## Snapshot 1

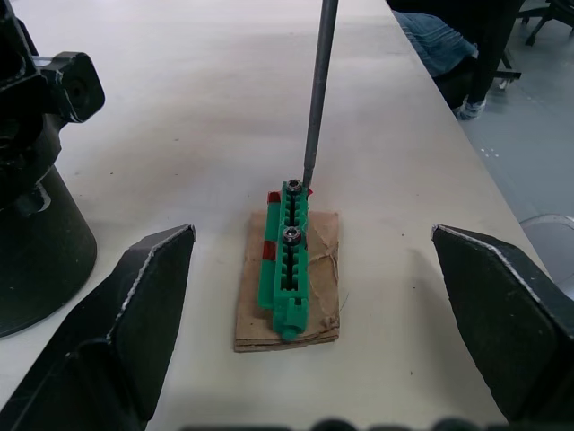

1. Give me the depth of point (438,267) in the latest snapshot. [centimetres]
10.7 centimeters
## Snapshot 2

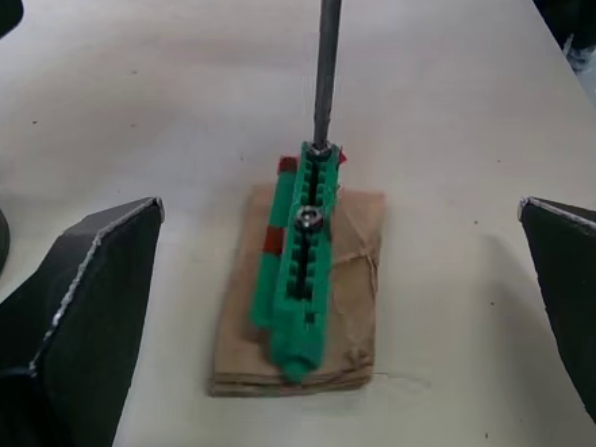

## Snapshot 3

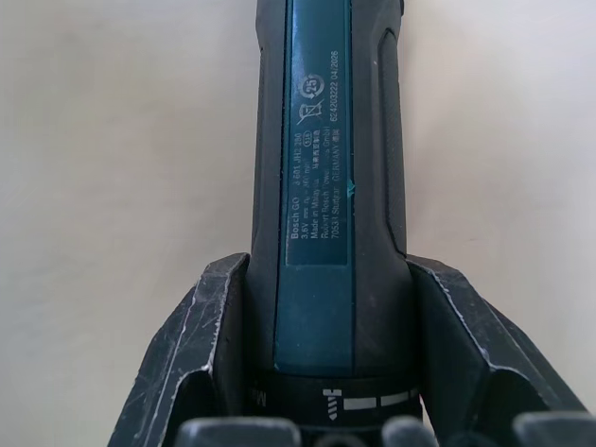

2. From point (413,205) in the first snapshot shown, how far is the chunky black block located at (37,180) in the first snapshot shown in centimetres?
11.2 centimeters
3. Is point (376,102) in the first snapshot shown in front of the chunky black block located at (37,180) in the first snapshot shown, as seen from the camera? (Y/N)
N
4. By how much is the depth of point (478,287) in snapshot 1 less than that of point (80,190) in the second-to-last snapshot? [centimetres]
4.8 centimeters
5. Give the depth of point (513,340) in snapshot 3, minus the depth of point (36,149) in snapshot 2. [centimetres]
-7.4 centimeters
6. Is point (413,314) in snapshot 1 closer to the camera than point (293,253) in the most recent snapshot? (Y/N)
N
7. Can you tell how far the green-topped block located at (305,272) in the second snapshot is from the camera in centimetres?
9.9 centimeters
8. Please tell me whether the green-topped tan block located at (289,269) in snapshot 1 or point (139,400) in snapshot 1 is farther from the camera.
the green-topped tan block located at (289,269) in snapshot 1
